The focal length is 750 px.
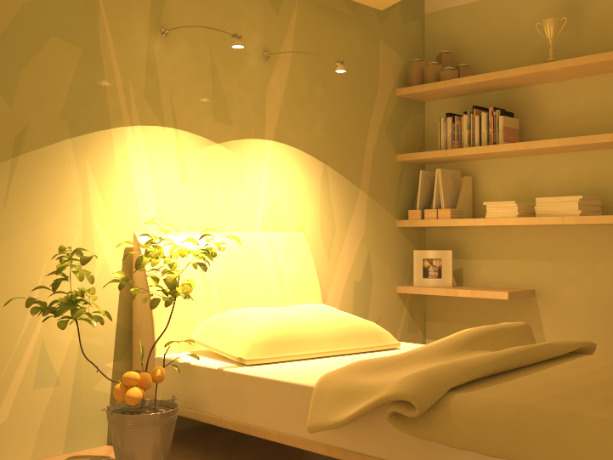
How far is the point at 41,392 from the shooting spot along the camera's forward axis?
9.69 feet

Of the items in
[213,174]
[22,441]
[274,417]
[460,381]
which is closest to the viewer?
[460,381]

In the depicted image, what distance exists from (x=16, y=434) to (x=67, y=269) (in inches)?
26.0

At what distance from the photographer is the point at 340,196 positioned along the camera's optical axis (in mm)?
4219

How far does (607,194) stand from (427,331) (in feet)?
4.65

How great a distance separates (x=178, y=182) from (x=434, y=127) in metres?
1.97

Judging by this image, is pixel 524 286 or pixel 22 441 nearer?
pixel 22 441

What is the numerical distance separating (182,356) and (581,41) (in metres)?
2.72

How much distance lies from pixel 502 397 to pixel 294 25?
252cm

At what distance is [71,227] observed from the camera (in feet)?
10.0

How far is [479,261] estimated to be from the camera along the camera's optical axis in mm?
4515

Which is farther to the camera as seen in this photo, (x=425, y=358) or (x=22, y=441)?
(x=22, y=441)

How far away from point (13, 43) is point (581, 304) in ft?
10.1

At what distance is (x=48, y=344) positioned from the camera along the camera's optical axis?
2.98 m

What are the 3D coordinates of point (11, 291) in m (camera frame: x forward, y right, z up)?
(2.87, -1.12, -0.23)

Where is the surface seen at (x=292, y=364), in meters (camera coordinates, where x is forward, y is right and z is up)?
(2.87, -0.05, -0.51)

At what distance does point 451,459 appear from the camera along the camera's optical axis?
2.08 m

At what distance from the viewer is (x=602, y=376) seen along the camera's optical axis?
7.85ft

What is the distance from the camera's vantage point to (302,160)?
400cm

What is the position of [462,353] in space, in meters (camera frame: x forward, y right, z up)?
(2.78, 0.58, -0.45)

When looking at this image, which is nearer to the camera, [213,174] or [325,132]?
[213,174]

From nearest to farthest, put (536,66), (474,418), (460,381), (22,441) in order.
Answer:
1. (474,418)
2. (460,381)
3. (22,441)
4. (536,66)

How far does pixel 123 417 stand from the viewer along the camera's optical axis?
8.59 ft
